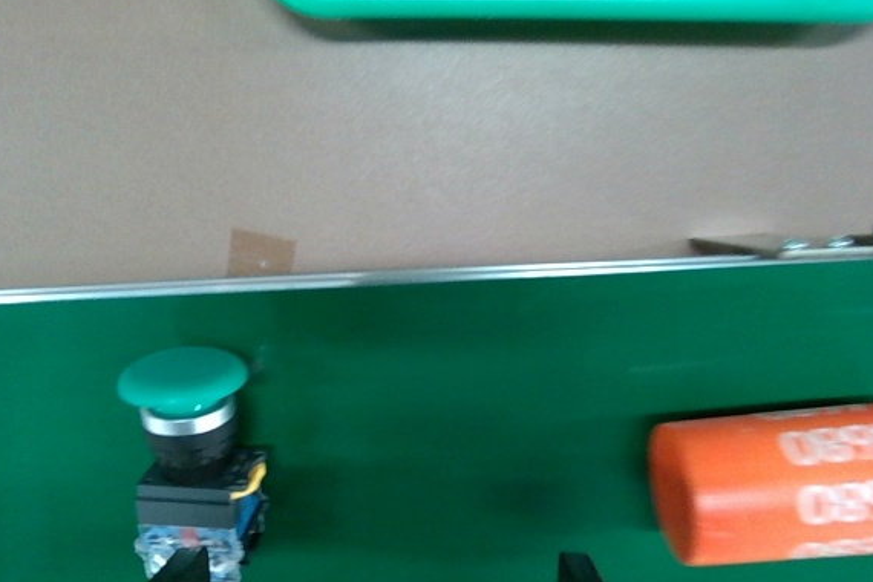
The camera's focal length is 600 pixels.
**If the photo were cut vertically halfway between the green button at <184, 380> and the orange cylinder at <814, 483>, would the orange cylinder at <814, 483> be on the right or left piece?**
right

**In a NumPy image array indexed as img[row, col] with row 0 at the top, is the row index of the orange cylinder at <814, 483> larger than that of the green button at <184, 380>?**
yes

**To make the green button at <184, 380> bump the orange cylinder at <814, 483> by a sideways shove, should the shove go rightward or leftward, as the camera sees it?**
rightward

